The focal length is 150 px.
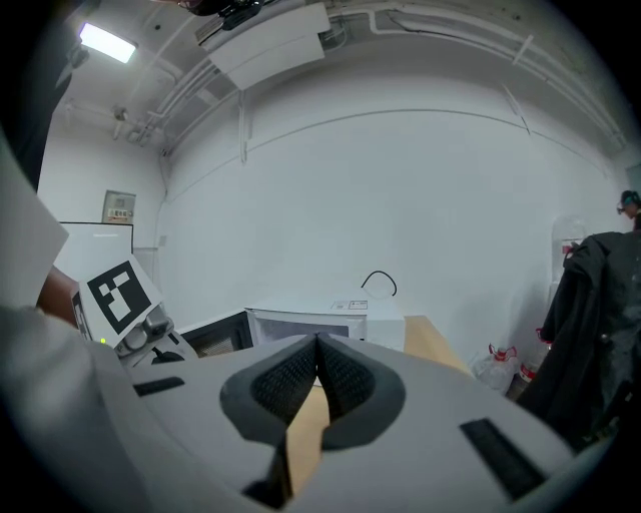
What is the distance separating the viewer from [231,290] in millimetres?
1131

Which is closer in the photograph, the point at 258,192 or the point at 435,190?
the point at 435,190

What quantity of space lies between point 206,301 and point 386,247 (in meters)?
1.62

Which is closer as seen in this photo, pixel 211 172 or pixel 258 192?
pixel 258 192

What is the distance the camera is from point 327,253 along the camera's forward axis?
35.62 inches

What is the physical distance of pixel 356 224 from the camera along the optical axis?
850 mm

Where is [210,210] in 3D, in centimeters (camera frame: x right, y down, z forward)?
(-100.4, -42.0, 117.2)

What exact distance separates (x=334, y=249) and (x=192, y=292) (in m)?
1.56

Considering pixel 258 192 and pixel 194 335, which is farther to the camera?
pixel 258 192

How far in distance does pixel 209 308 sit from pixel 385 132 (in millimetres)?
2029

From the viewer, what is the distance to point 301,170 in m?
0.92

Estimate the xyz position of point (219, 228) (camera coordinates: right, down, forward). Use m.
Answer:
(-0.863, -0.239, 1.141)

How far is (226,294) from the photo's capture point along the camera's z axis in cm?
115.1

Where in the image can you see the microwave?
(310, 327)

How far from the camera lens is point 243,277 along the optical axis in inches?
42.76

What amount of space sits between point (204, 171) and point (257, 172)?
76.4 cm

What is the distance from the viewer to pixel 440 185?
700mm

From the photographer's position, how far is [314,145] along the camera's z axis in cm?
88.8
